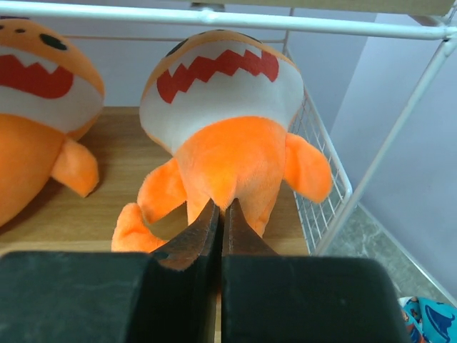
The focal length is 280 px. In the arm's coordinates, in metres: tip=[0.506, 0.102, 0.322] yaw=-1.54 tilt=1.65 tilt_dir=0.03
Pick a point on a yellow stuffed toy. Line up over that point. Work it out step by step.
Yellow stuffed toy: pixel (51, 86)
Going straight down, the gripper lands at: (223, 204)
Gap right in the picture ≈ -0.128 m
Gap up in the picture ≈ 0.093 m
Picture right, in the arm's axes = (cos(yaw), sin(yaw)) = (cos(-1.54), sin(-1.54)) = (0.031, -1.000)
Picture up, in the arm's axes = (-sin(yaw), cos(yaw)) = (1.000, 0.031)
Move = gap right × picture right + gap up × picture up = -0.128 × (0.031, -1.000) + 0.093 × (1.000, 0.031) = (0.089, 0.131) m
Goal = tip + move = (0.506, 0.102) + (0.089, 0.131) = (0.595, 0.233) m
Distance to move = √(0.089² + 0.131²) = 0.158 m
Lined up already (within 0.02 m)? 0.158 ≥ 0.02, so no
